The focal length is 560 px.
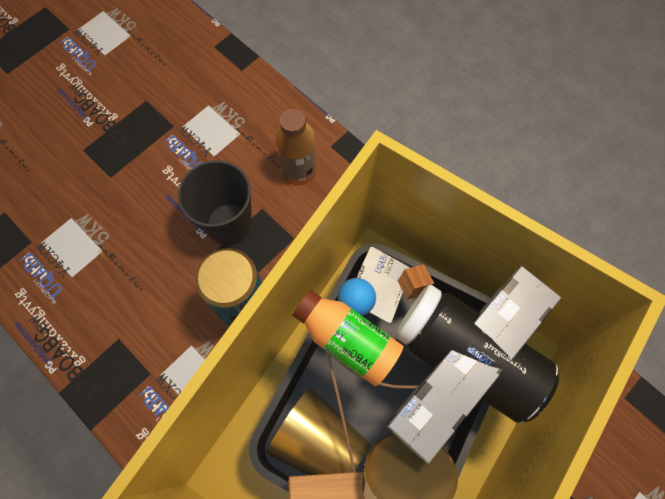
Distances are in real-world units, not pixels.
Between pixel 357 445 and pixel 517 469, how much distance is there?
161mm

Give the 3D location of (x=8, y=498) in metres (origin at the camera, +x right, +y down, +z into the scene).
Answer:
(-0.774, 0.595, 1.346)

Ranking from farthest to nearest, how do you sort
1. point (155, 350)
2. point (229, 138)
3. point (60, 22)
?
point (60, 22), point (229, 138), point (155, 350)

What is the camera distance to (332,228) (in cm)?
57.1

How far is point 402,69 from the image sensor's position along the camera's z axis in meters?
1.754

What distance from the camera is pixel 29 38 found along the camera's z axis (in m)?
0.855

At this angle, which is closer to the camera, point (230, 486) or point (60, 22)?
point (230, 486)

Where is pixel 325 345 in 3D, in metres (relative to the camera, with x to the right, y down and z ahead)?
(-0.006, 0.087, 0.510)

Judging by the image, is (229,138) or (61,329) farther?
(229,138)

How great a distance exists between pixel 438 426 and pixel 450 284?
193 millimetres

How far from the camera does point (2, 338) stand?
1.476 metres

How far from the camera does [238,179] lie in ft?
2.261

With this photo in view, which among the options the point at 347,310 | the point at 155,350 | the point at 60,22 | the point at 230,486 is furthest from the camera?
the point at 60,22

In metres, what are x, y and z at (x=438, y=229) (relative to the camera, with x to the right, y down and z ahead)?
(0.117, -0.023, 0.622)

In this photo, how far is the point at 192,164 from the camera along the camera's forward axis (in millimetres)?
781

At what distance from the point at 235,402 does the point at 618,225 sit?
1.332 m

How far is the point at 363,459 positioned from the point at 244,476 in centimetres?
13.7

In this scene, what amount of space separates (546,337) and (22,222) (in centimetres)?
69.6

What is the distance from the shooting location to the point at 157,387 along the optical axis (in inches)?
26.77

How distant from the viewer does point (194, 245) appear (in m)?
0.741

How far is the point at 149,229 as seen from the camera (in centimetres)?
74.9

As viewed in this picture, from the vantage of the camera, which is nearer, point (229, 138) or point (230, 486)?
point (230, 486)

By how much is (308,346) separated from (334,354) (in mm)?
110
